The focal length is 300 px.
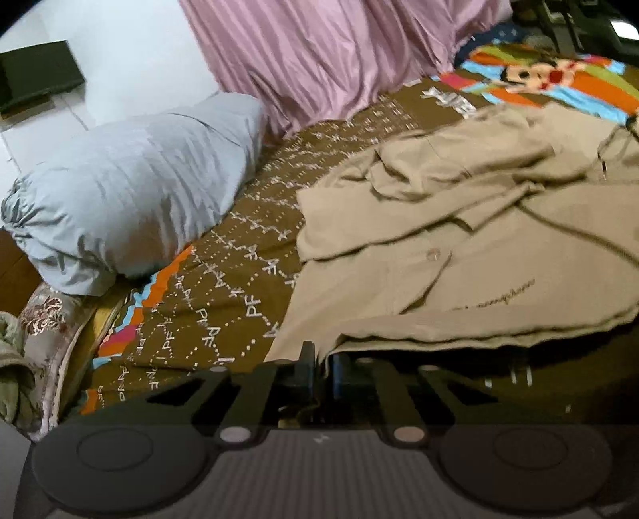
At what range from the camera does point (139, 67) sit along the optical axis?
1.069 metres

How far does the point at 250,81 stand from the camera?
1.109 meters

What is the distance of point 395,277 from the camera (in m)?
0.269

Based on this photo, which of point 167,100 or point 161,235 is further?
point 167,100

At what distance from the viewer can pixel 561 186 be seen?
9.48 inches

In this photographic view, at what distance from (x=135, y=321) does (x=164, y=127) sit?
56.1cm

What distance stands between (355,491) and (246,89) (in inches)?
58.35

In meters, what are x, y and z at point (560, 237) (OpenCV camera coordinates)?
(0.210, -0.034, 0.198)

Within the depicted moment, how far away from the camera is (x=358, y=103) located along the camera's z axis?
94.1cm

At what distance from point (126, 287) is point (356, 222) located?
2.113 ft

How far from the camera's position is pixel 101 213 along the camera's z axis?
19.88 inches

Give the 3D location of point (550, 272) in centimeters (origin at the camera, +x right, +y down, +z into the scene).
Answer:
(17.4, -0.3, 17.6)

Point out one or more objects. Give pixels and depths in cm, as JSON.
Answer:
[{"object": "large beige jacket", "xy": [479, 260], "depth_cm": 23.3}, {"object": "brown patterned bedspread", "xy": [224, 288], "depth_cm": 44.9}, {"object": "grey-blue pillow", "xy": [132, 192], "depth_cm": 56.0}, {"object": "hanging pink curtain", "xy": [320, 60], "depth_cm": 95.2}]

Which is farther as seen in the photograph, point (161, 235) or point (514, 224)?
point (161, 235)

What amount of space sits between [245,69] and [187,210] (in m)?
0.862

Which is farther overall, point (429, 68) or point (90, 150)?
point (429, 68)

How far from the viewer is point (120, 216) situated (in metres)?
0.538

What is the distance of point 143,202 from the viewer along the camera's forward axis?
1.911 feet
